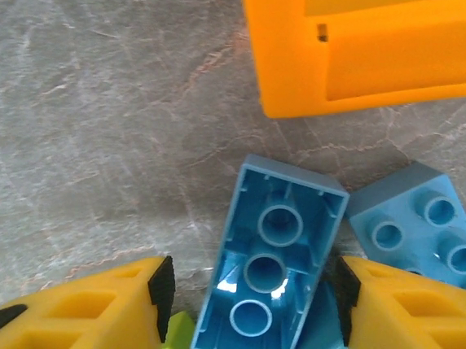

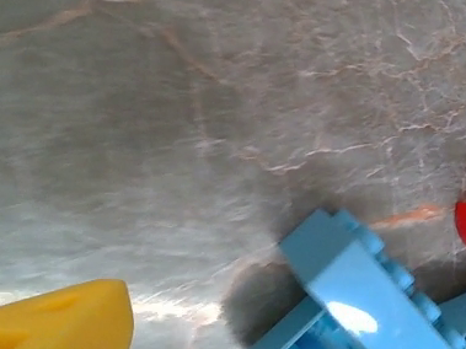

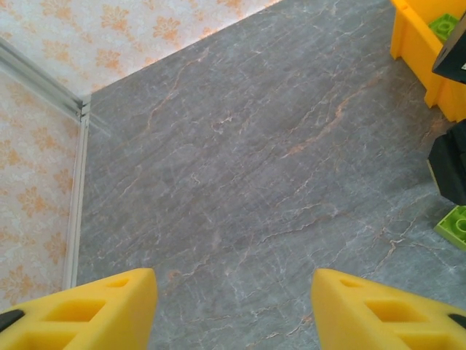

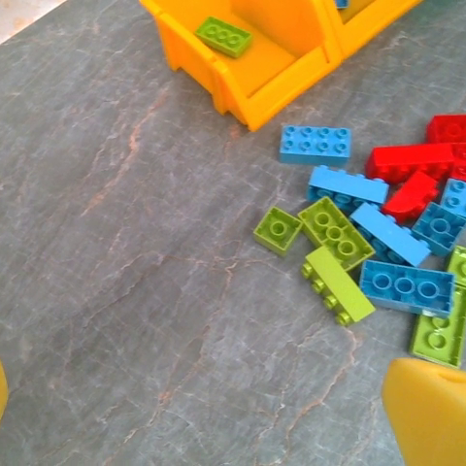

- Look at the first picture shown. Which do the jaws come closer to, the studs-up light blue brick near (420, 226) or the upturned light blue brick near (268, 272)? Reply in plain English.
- The upturned light blue brick is the closer one.
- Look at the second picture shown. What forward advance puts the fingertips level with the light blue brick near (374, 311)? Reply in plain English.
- 32 mm ahead.
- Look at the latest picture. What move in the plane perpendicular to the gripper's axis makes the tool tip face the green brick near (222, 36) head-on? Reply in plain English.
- You'd go 32 mm to the right and 87 mm up.
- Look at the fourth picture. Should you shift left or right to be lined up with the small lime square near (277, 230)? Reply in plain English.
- For the small lime square near (277, 230), it's right.
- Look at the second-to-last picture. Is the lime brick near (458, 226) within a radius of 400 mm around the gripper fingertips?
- yep
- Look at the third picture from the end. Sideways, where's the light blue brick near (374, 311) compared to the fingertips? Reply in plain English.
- 18 mm to the right, roughly.
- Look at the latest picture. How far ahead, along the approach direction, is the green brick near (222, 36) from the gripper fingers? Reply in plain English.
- Approx. 434 mm.
